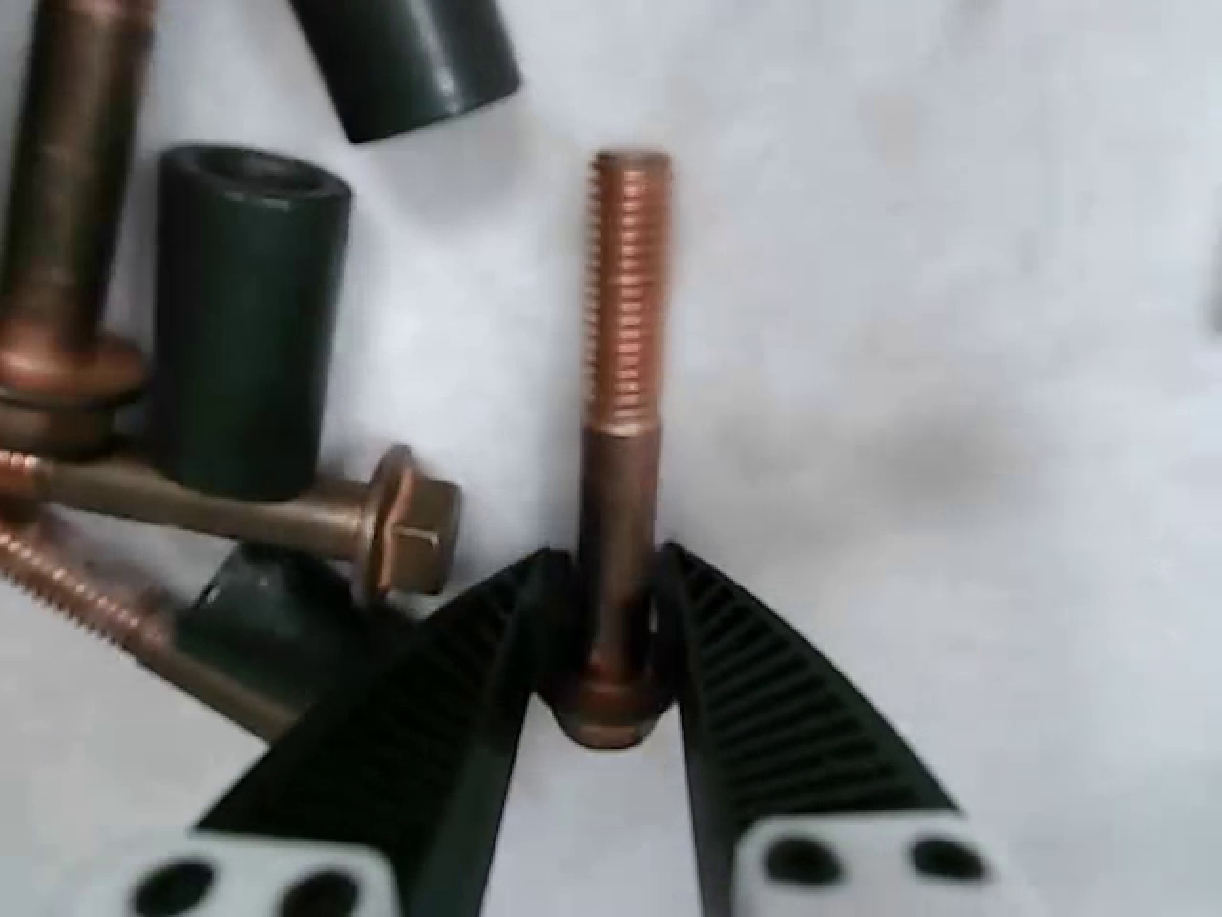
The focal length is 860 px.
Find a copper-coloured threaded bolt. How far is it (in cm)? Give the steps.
Position in the image: (625, 325)
Edges: (607, 748), (623, 152)
Size in the image = √((623 - 607)² + (748 - 152)²) = 596 px
Physical size ≈ 8.0 cm
Distance = focal length × physical size / size in the image = 860 × 8.0 / 596 = 11.5 cm
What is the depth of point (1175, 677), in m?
0.139
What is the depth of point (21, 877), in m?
0.153
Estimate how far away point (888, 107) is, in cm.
9.9
